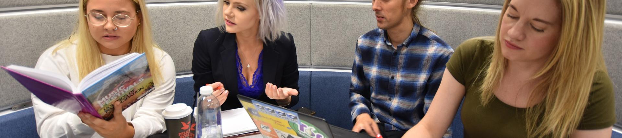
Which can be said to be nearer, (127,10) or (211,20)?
(127,10)

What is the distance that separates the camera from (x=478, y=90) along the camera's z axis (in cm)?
138

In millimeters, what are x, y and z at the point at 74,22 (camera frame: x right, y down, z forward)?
(-1132, -223, 2039)

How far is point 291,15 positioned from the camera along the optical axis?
2572 millimetres

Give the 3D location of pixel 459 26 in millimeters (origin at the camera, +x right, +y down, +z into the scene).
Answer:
(777, -226, 2238)

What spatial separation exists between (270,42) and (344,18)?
0.64 m

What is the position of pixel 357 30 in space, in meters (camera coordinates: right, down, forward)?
(0.28, -0.23, 2.55)

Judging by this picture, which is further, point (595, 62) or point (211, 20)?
point (211, 20)

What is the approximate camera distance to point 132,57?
1119mm

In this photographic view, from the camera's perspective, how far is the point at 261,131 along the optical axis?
1.16 meters

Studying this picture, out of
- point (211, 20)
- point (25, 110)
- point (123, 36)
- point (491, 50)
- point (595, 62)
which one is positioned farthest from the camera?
point (211, 20)

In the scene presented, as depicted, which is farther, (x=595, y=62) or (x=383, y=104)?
(x=383, y=104)

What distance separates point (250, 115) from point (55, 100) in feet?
1.67

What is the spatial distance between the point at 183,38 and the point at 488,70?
1717 mm

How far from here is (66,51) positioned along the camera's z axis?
5.54ft

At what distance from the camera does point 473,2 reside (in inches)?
89.5

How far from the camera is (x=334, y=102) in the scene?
2.63m

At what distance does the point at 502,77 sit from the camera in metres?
1.32

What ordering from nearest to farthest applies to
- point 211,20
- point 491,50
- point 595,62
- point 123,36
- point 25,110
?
point 595,62, point 491,50, point 123,36, point 25,110, point 211,20

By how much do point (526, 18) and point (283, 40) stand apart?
1213 mm

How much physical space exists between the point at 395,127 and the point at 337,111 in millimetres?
795

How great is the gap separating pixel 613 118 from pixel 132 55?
1.34 m

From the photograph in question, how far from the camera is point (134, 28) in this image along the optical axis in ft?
5.52
